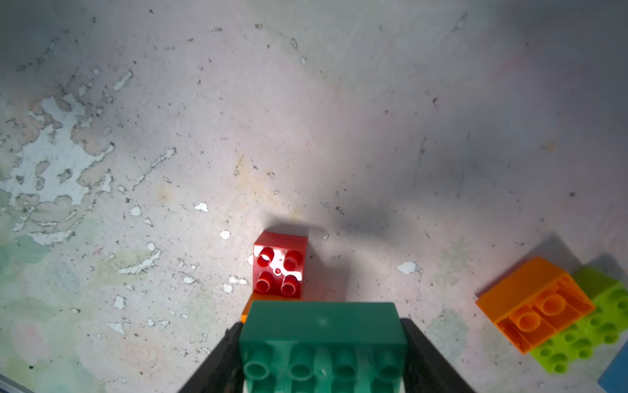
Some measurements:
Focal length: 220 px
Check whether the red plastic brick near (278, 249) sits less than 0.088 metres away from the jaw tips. yes
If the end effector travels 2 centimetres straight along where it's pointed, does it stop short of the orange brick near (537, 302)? yes
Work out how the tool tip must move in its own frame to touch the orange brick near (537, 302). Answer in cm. right 13.1; down 2.0; forward 3.1
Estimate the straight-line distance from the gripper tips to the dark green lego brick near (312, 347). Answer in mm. 19
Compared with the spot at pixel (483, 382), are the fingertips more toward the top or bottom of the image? top
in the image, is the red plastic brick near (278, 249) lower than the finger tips no
